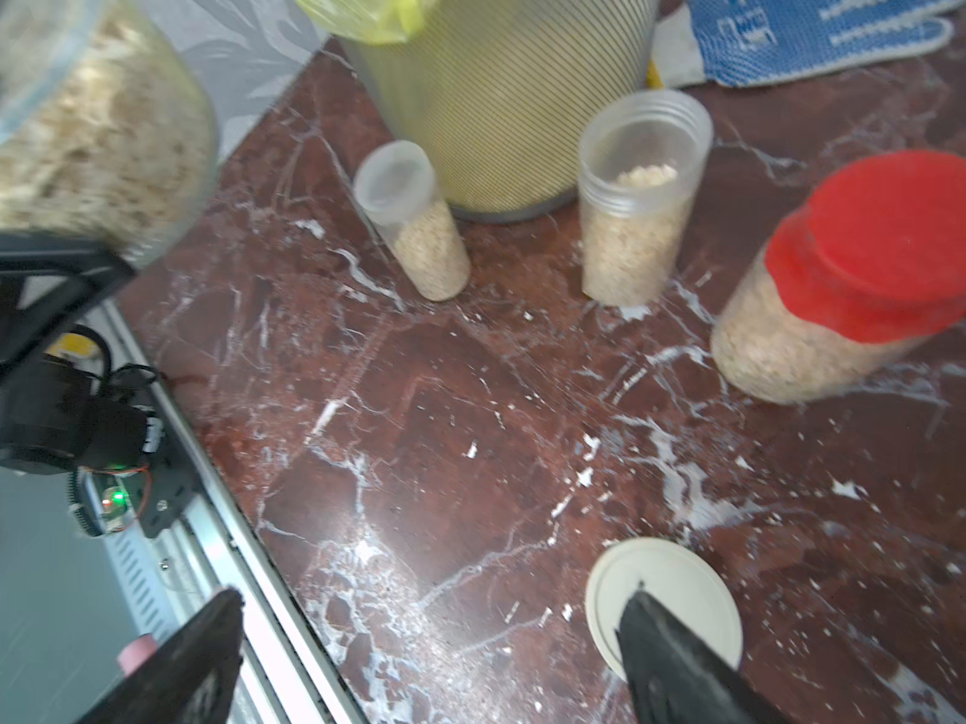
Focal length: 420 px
vertical error from the gripper axis to the red-capped jar, wrist view (millimetres; use signs: + is down) = -51
the red-capped jar left/right of gripper = right
the red-capped jar depth along approach from the gripper tips (millimetres) = 99
